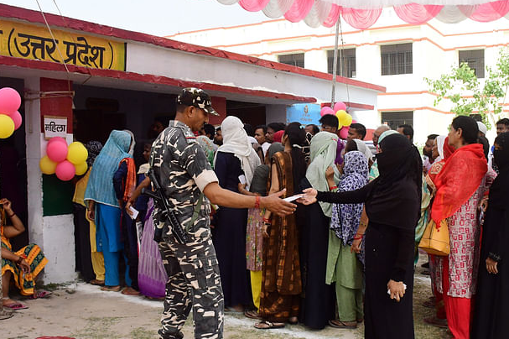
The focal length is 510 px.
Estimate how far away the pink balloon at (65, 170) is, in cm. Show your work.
Opposite edges: (65, 160), (65, 181)
Actual size ~ 23.7 cm
Size in the image = 181 - 160 = 21 px
Distance from the camera = focal length * actual size / size in the image = 510 * 23.7 / 21 = 575.6 cm
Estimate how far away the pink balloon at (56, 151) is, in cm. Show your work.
Opposite edges: (56, 136), (56, 163)
Actual size ~ 29.5 cm
Size in the image = 163 - 136 = 27 px
Distance from the camera = focal length * actual size / size in the image = 510 * 29.5 / 27 = 557.2 cm
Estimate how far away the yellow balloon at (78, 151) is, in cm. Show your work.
Opposite edges: (77, 141), (77, 165)
Actual size ~ 26.8 cm
Size in the image = 165 - 141 = 24 px
Distance from the camera = focal length * actual size / size in the image = 510 * 26.8 / 24 = 569.5 cm
